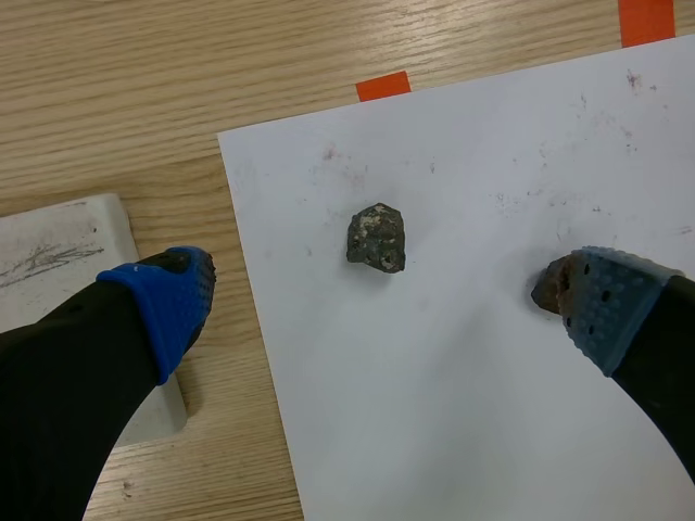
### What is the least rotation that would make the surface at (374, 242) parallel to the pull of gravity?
76°.

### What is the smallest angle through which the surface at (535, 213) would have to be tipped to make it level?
0°.

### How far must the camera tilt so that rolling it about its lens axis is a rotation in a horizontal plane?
7°.

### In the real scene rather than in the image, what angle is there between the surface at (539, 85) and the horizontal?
0°.

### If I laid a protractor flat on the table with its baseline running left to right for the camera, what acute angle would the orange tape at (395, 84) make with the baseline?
14°.

